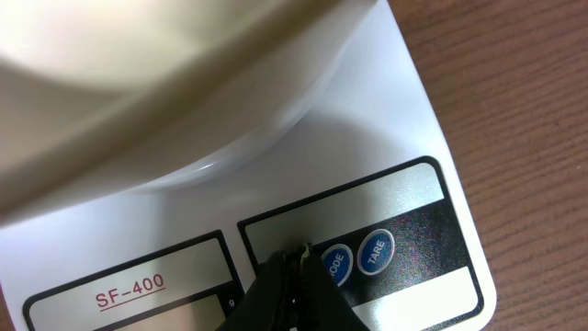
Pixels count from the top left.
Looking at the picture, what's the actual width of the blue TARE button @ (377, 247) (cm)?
1.1 centimeters

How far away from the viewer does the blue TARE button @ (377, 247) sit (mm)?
97 millimeters

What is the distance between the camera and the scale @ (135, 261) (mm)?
96 millimeters

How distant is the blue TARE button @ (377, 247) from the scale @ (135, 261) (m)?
0.079 meters

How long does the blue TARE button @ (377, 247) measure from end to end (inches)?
0.6 inches

